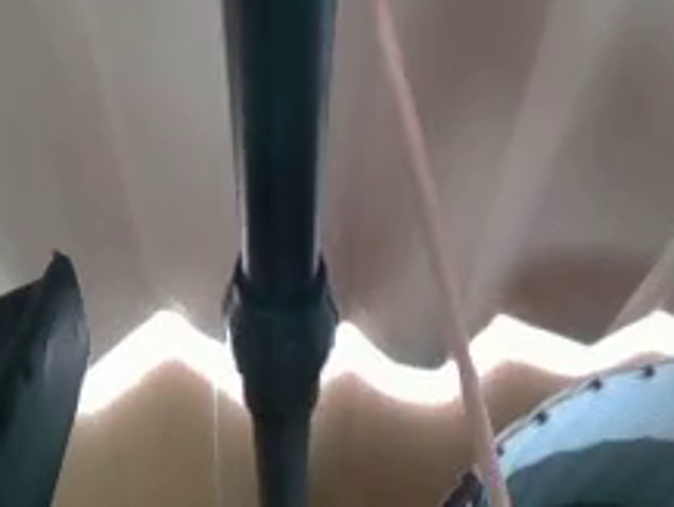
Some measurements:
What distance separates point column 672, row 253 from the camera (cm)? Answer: approximately 97.9 cm
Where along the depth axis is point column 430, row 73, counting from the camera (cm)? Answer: approximately 70.1 cm
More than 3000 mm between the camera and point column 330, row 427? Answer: no
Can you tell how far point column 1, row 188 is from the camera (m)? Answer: approximately 0.736 m
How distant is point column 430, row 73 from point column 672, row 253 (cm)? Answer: approximately 40.1 cm
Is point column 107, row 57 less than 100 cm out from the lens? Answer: yes
